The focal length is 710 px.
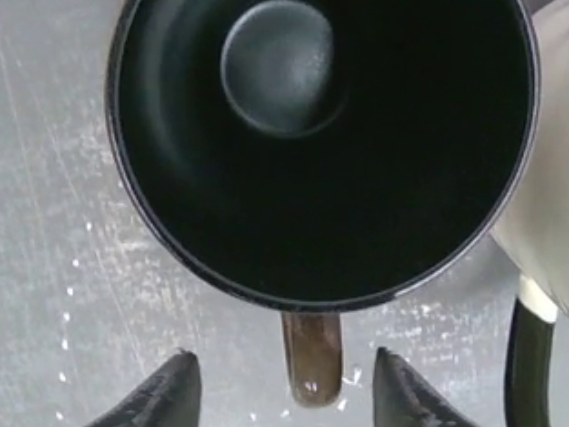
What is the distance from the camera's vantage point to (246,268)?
12.2 centimetres

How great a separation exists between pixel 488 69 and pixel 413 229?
0.098ft

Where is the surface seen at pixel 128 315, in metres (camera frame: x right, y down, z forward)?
(-0.046, 0.030, 0.208)

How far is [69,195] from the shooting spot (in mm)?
197

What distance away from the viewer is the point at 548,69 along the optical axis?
15.4 centimetres

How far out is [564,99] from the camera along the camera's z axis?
13.8cm

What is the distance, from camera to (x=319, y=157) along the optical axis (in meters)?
0.176

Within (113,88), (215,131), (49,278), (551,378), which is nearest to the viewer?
(113,88)

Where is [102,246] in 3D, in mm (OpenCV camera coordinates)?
(-51, 9, 202)

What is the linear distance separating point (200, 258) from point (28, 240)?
103 millimetres

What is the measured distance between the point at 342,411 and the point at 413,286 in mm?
118

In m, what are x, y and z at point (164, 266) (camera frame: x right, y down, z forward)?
(-0.034, 0.015, 0.205)

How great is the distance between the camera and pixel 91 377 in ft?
0.697

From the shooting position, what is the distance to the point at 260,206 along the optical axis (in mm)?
151

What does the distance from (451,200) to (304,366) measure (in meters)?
0.041

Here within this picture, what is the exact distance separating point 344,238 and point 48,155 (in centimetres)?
9.7

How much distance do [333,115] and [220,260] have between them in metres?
0.080

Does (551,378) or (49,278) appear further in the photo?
(551,378)

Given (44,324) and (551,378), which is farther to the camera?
(551,378)

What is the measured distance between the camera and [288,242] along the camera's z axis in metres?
0.137

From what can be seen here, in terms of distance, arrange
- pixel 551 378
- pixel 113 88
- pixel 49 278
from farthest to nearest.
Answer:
pixel 551 378, pixel 49 278, pixel 113 88

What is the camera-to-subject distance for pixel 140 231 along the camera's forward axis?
0.202 m
